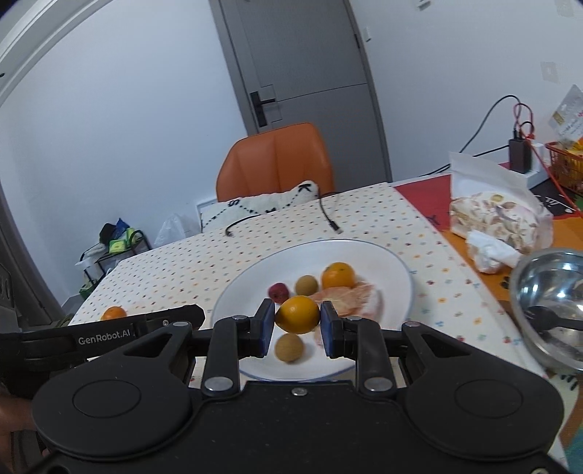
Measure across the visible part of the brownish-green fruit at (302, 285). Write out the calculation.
True size ≈ 2.7 cm
Endpoints: (294, 285), (318, 285)
Size in the image = 318 - 294 = 24 px
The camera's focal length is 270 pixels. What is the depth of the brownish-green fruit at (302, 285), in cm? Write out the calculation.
Depth = focal length * true size / size in the image = 270 * 2.7 / 24 = 30.4 cm
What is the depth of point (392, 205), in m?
0.485
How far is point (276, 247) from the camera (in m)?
0.458
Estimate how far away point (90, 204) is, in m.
1.717
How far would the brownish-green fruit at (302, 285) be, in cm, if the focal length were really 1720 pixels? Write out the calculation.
Depth = focal length * true size / size in the image = 1720 * 2.7 / 24 = 193.5 cm
